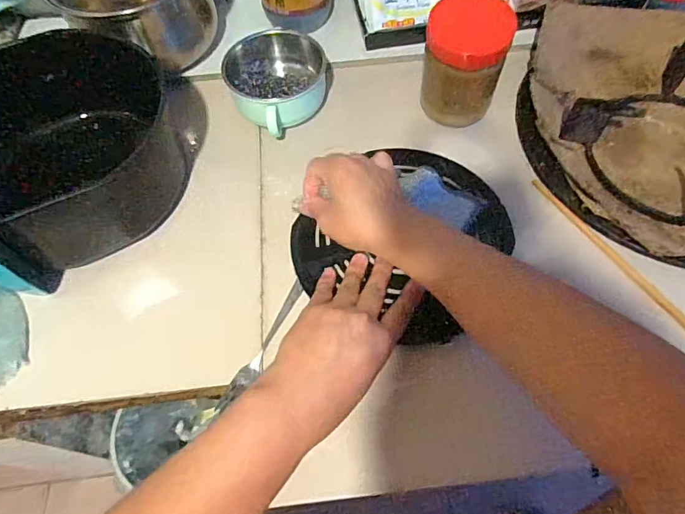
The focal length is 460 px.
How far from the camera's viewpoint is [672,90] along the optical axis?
528mm

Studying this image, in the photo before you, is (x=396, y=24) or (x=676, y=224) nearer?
(x=676, y=224)

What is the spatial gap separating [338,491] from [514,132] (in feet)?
1.272

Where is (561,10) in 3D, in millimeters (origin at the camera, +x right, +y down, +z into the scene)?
(246, -279, 499)

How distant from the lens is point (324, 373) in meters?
0.315

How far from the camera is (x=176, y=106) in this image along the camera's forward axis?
0.520 meters

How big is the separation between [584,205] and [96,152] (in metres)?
0.483

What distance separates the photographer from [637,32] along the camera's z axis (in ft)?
1.702

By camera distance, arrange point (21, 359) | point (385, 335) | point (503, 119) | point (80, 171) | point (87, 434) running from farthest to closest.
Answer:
point (87, 434), point (503, 119), point (80, 171), point (21, 359), point (385, 335)

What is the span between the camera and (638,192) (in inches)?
19.26

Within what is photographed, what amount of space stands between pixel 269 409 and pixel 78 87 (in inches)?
15.44

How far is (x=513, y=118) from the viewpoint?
50.4 centimetres

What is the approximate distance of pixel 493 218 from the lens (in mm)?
427

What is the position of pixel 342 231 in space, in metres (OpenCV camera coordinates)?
(0.000, -0.021, 0.371)

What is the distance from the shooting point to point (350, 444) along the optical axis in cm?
37.4

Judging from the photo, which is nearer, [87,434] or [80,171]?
[80,171]

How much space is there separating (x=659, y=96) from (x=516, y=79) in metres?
0.180

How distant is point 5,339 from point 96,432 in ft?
1.489

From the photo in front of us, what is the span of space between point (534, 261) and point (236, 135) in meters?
0.338

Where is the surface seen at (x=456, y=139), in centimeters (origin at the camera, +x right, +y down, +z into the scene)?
(12.2, -12.6, 48.5)

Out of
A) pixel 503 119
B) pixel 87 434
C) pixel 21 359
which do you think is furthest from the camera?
pixel 87 434

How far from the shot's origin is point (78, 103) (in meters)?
0.468

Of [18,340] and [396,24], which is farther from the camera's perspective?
[396,24]
